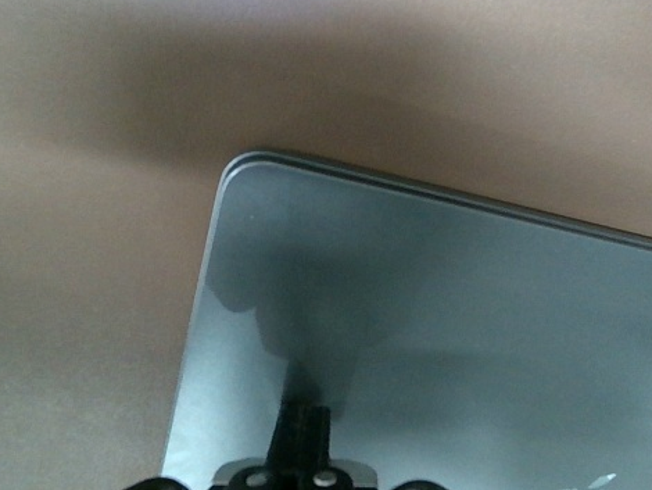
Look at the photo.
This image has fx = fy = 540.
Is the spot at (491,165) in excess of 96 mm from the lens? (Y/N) Y
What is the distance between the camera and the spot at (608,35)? 127 mm
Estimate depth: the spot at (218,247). 138 mm
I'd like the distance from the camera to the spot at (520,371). 171 mm
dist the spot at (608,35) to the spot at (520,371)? 102 mm
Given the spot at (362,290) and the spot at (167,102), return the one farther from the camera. the spot at (362,290)
